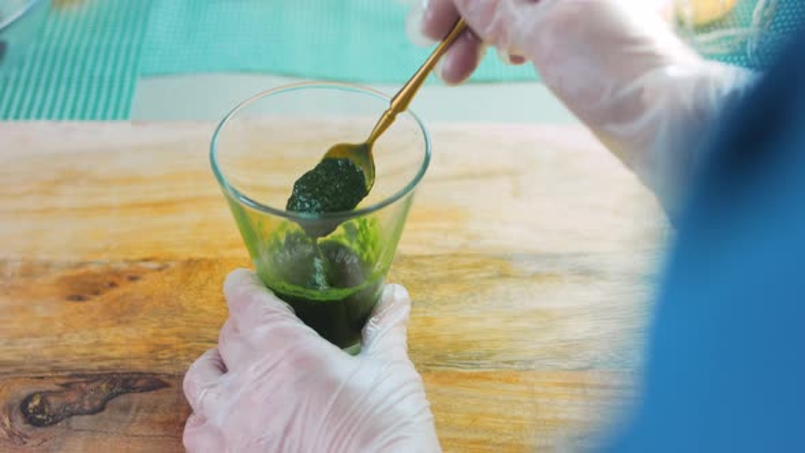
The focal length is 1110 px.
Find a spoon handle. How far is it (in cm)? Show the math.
Pixel: (415, 82)
Edge pixels: (367, 142), (463, 19)
Apparent size = sqrt((463 - 367)^2 + (142 - 19)^2) = 156 px
True size ≈ 5.8 cm
Distance from the camera = focal length * true size / apparent size = 1110 * 5.8 / 156 = 41.3 cm
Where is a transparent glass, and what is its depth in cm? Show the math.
Pixel: (355, 234)
Edge pixels: (298, 83), (347, 348)
Apparent size = sqrt((347 - 298)^2 + (348 - 83)^2) = 269 px
True size ≈ 10.3 cm
Distance from the camera = focal length * true size / apparent size = 1110 * 10.3 / 269 = 42.5 cm
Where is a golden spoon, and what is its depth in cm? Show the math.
Pixel: (358, 157)
Edge pixels: (307, 212), (465, 25)
Apparent size = sqrt((465 - 307)^2 + (212 - 25)^2) = 245 px
True size ≈ 8.9 cm
Distance from the camera = focal length * true size / apparent size = 1110 * 8.9 / 245 = 40.3 cm
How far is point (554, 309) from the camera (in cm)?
48.4
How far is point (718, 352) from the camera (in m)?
0.279
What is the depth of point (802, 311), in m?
0.269
